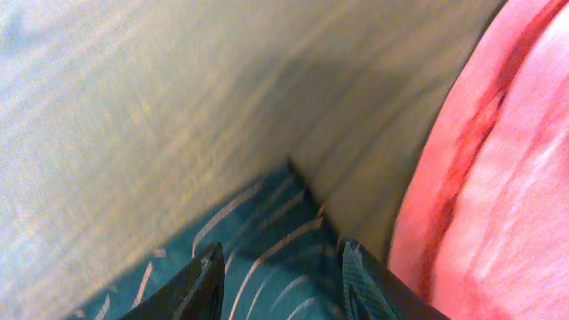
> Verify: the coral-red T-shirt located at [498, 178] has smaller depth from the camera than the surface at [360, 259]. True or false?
False.
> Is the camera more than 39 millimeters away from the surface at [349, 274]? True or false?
True.
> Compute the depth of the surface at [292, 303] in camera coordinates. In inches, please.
The depth is 5 inches.
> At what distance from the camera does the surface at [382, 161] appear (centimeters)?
About 12 centimeters from the camera.
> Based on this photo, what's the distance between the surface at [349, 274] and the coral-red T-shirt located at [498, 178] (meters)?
My estimate is 0.07 meters.
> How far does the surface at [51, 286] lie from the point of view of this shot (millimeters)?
Around 166 millimeters.
